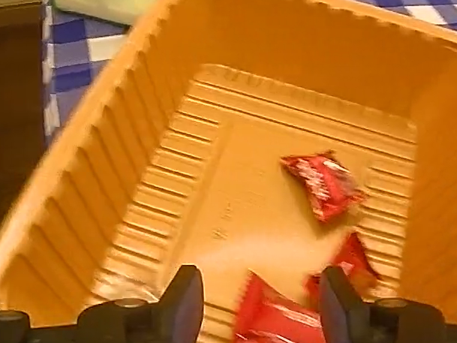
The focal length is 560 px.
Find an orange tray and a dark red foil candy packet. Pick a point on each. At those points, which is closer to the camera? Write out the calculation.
Orange tray: at (239, 72), depth ~ 39.0 cm
Dark red foil candy packet: at (330, 184), depth ~ 32.1 cm
Depths: 32.1 < 39.0
Closer: dark red foil candy packet
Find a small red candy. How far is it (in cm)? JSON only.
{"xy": [359, 258], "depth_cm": 29.2}
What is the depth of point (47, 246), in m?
0.240
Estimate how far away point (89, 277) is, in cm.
27.5
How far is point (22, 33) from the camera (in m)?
1.431
